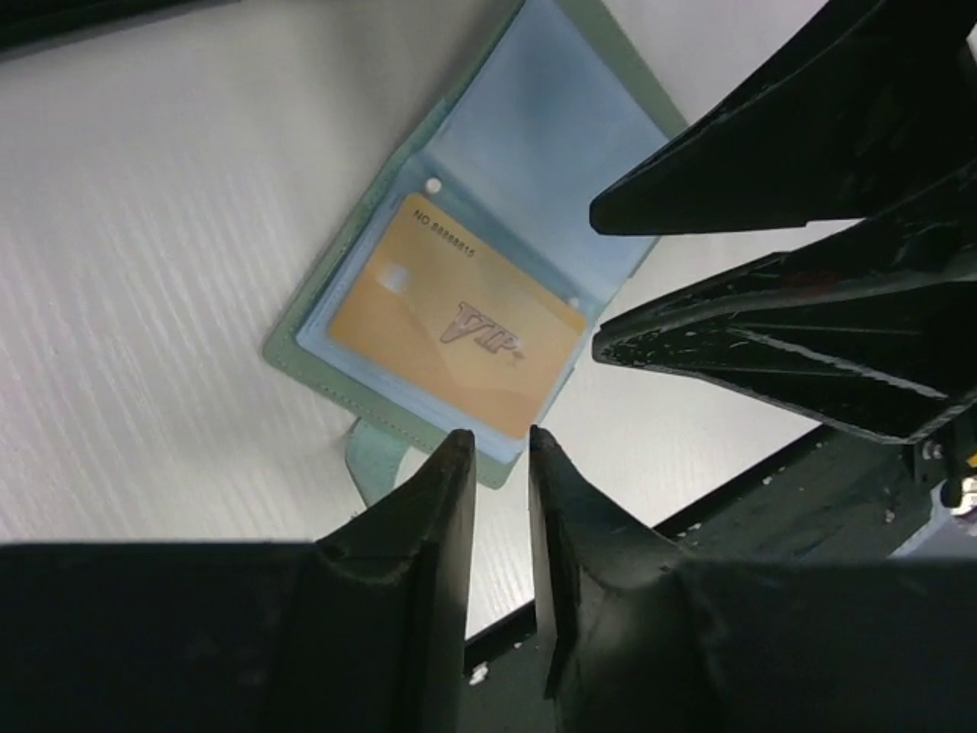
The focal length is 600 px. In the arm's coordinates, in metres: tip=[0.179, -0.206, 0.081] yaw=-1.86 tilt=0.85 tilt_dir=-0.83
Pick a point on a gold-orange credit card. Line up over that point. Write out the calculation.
Gold-orange credit card: at (458, 329)
Spot straight below the gripper: (403, 394)
Gap right in the image ≈ 0.019 m
Gap up in the image ≈ 0.021 m
Image right, in the arm's axes = (cos(yaw), sin(yaw)) = (cos(-1.86), sin(-1.86)) = (-0.285, -0.958)
Image up, in the arm's axes = (-sin(yaw), cos(yaw)) = (0.958, -0.285)
Move = gap right × image right + gap up × image up = 0.019 × (-0.285, -0.958) + 0.021 × (0.958, -0.285) = (0.015, -0.024) m
Goal = tip + move = (0.179, -0.206) + (0.015, -0.024) = (0.194, -0.230) m
Length of the move = √(0.015² + (-0.024)²) = 0.028 m
Lined up to begin with (within 0.02 m)? 0.028 ≥ 0.02, so no
